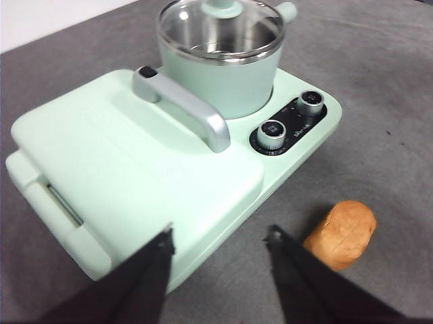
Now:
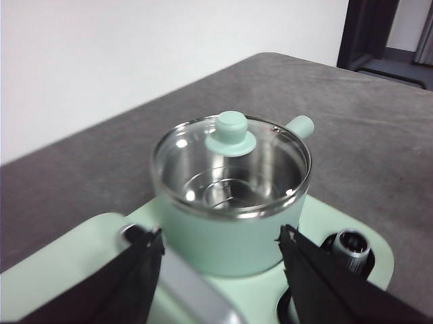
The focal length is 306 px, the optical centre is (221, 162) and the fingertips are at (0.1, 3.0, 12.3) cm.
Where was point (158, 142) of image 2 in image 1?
[162, 8]
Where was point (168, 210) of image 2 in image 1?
[174, 60]
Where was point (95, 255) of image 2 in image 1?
[118, 92]
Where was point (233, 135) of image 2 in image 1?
[223, 1]
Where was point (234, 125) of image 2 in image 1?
out of view
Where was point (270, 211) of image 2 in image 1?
[249, 59]
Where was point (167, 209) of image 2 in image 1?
[173, 59]
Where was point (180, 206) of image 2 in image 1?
[183, 54]
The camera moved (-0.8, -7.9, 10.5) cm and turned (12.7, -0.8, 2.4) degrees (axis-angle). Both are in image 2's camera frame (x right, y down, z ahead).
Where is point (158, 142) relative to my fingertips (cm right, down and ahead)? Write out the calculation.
Match in image 1: (162, 8)
Lens distortion: small
Corrected for the turn = (162, 8) rotated by (-12.7, 0.8, -2.4) degrees = (166, 88)
Parallax in y = 88 - 142 = -54 px
Pixels from centre = 88 - 162 = -74 px
Depth = (focal length * move down - pixels from centre * move ahead) / parallax = (306 * (-7.9) - (-74) * 10.5) / (-54) = (-2417.4 - (-777)) / (-54) = -1640.4 / (-54) = 30.4 cm
Right of the camera = (x - centre x) * depth / focal length = (158 - 221) * 30.4 / 306 = -6.3 cm
Down from the camera = (y - centre y) * depth / focal length = (142 - 162) * 30.4 / 306 = -2.0 cm
Offset = (right, down, depth) - fingertips = (-6.3, -2.0, 30.4) - (0.1, 3.0, 12.3) = (-6.4, -5.0, 18.1) cm
Would the fingertips close on that exact spot? no
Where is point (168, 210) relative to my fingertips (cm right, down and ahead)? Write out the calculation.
Match in image 1: (174, 60)
Lens distortion: small
Corrected for the turn = (174, 60) rotated by (-12.7, 0.8, -2.4) degrees = (178, 133)
Parallax in y = 133 - 210 = -77 px
Pixels from centre = 133 - 162 = -29 px
Depth = (focal length * move down - pixels from centre * move ahead) / parallax = (306 * (-7.9) - (-29) * 10.5) / (-77) = (-2417.4 - (-304.5)) / (-77) = -2112.9 / (-77) = 27.4 cm
Right of the camera = (x - centre x) * depth / focal length = (168 - 221) * 27.4 / 306 = -4.7 cm
Down from the camera = (y - centre y) * depth / focal length = (210 - 162) * 27.4 / 306 = 4.3 cm
Offset = (right, down, depth) - fingertips = (-4.7, 4.3, 27.4) - (0.1, 3.0, 12.3) = (-4.8, 1.3, 15.1) cm
Would the fingertips close on that exact spot? no
